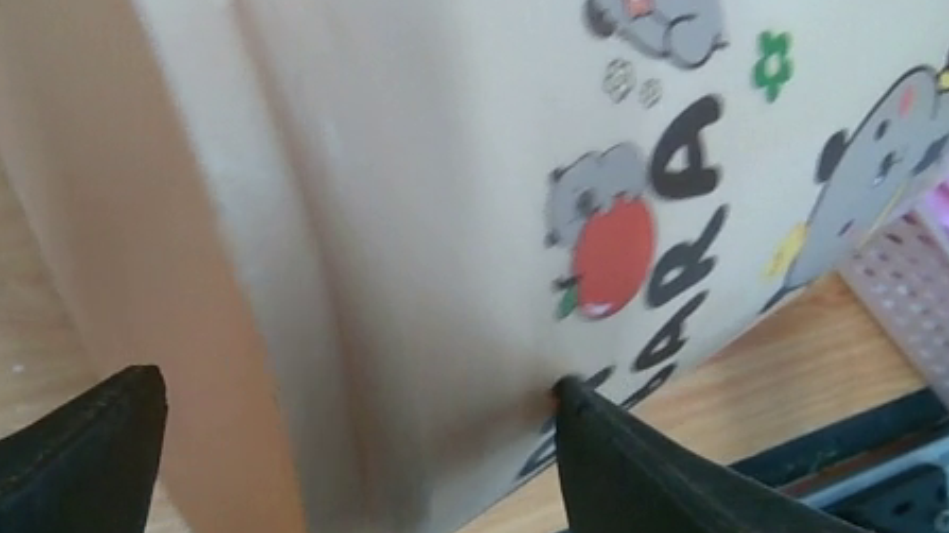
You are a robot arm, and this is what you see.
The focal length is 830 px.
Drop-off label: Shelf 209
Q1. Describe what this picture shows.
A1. A close-up from above a wooden surface shows a white item printed with grey cartoon animals and dark letters, with black gripper fingers at the bottom edge.

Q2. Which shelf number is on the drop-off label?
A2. The drop-off label says shelf 209.

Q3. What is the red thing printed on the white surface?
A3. It looks like a red fruit, such as an apple, held by a grey cartoon animal.

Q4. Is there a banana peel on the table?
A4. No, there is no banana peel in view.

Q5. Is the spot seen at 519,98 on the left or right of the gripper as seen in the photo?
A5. Right.

